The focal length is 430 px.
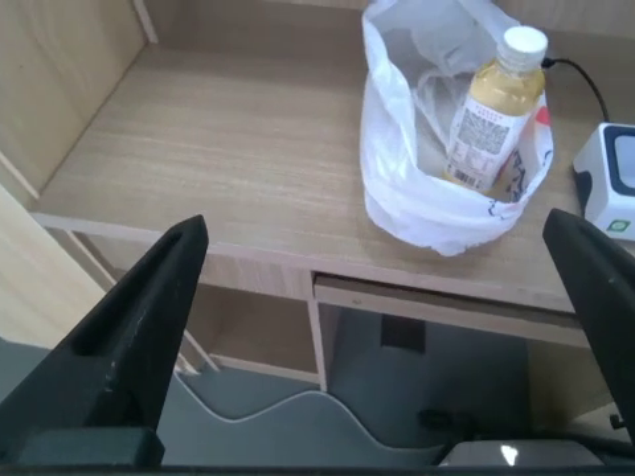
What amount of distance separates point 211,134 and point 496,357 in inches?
35.02

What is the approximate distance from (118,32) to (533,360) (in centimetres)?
104.2

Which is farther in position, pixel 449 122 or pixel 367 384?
pixel 367 384

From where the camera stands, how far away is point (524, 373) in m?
1.04

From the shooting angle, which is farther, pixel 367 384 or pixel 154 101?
pixel 367 384

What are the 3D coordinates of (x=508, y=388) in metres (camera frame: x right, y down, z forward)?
(0.458, 0.360, 1.023)

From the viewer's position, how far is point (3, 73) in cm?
43.2

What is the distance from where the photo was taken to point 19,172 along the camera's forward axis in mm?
467

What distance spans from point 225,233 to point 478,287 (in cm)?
26.4

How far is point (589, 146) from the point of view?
465 millimetres

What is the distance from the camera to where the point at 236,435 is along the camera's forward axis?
38.88 inches

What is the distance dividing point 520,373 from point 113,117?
101.4 centimetres

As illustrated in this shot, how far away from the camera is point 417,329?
1119 millimetres

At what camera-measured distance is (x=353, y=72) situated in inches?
23.87

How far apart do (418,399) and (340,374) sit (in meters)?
0.19

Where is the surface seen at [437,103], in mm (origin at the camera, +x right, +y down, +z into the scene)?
(152, -170, 551)

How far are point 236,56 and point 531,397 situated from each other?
3.109 feet

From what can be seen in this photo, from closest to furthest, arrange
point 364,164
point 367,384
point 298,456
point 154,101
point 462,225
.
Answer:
point 462,225
point 364,164
point 154,101
point 298,456
point 367,384

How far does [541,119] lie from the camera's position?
41.5 cm

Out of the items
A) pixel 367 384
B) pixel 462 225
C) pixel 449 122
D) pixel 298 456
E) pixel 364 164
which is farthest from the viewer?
pixel 367 384

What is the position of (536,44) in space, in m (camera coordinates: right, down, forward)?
(0.181, -0.160, 0.355)

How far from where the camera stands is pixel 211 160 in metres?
0.52
